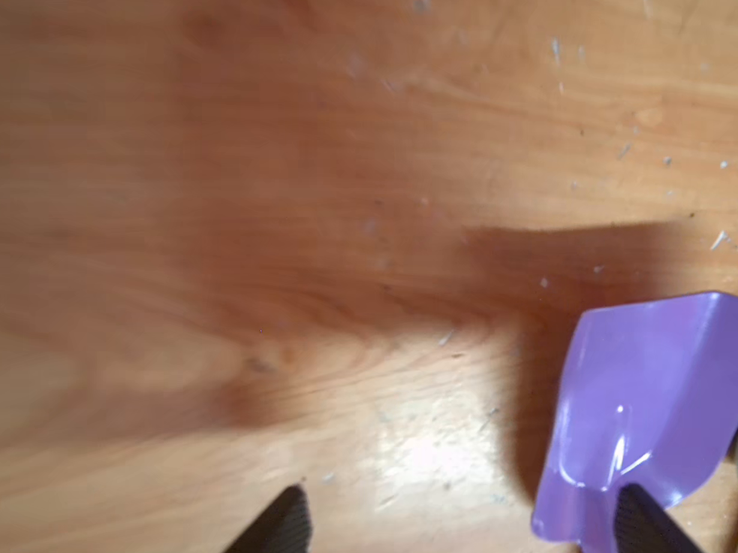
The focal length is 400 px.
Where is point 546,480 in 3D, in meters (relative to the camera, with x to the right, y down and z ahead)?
(0.056, 0.061, 0.118)

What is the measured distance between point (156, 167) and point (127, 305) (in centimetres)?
3.1

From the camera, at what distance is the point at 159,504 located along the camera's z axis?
121mm

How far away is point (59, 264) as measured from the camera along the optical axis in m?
0.11

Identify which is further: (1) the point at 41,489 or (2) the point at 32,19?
(1) the point at 41,489

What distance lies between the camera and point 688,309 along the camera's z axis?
9.7 cm

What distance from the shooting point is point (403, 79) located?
0.10 meters

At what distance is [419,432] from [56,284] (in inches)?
3.72

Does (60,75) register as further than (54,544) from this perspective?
No

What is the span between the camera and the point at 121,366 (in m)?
0.11

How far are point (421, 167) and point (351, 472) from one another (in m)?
0.09

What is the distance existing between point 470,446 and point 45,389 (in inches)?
4.29

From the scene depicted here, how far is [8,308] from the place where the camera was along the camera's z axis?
0.11 m

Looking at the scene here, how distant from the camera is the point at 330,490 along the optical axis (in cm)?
12.4

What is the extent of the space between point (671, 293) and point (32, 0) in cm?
17.5

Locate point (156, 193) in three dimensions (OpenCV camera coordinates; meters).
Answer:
(-0.046, -0.018, 0.105)

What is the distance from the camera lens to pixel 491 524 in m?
0.13

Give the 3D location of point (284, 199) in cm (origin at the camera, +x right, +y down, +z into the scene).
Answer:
(-1.9, -1.8, 10.6)

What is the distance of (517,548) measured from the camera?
0.439 ft

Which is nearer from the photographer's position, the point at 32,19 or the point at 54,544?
the point at 32,19

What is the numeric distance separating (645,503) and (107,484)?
5.05 inches
